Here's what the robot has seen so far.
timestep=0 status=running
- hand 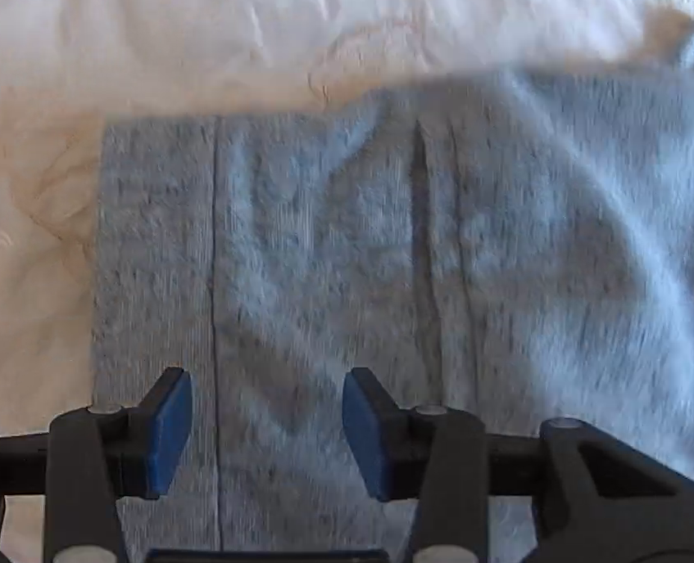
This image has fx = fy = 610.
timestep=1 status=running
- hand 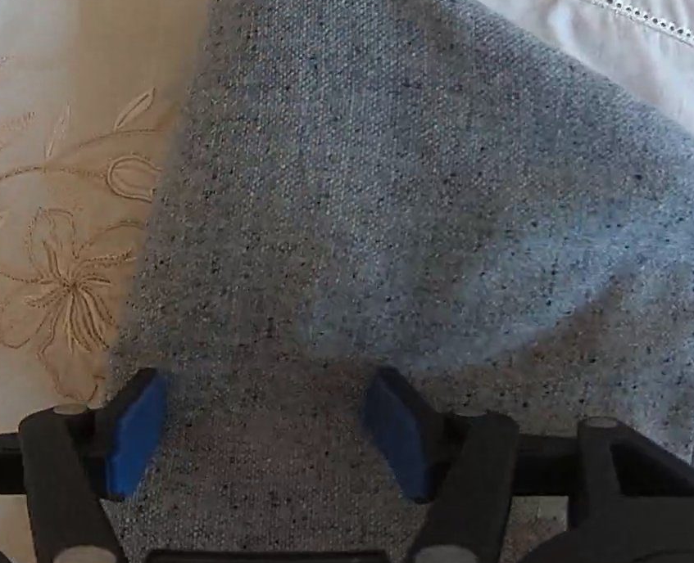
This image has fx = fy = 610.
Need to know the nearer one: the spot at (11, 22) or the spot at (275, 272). The spot at (275, 272)
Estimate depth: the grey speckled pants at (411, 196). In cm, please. 15.9 cm
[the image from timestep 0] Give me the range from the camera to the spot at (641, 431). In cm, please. 19.8 cm
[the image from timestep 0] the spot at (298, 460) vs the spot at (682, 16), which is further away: The spot at (682, 16)
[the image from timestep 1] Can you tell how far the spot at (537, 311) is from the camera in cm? 16.2 cm
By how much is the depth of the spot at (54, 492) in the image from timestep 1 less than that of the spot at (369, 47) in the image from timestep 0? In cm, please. 17.2 cm
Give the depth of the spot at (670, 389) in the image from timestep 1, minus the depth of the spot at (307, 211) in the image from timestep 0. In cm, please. -3.5 cm
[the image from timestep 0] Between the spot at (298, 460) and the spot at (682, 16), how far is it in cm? 28.0 cm
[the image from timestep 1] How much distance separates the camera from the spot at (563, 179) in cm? 16.0 cm
